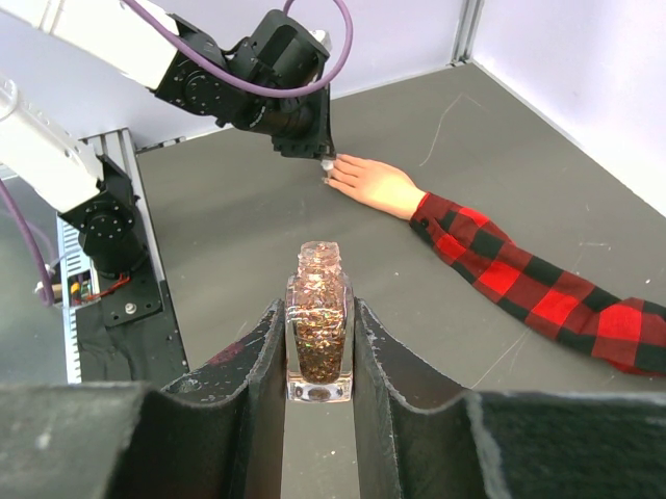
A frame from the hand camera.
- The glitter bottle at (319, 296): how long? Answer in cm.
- Looks like 5.3 centimeters.
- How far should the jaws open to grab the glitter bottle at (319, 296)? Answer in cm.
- I'd estimate 2.0 centimeters.
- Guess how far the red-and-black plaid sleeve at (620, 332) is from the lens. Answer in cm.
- Its depth is about 43.6 centimeters.
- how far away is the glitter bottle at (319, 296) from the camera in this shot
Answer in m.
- It's 0.119 meters away.
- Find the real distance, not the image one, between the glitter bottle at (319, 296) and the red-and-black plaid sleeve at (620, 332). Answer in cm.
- 45.2 centimeters or so.
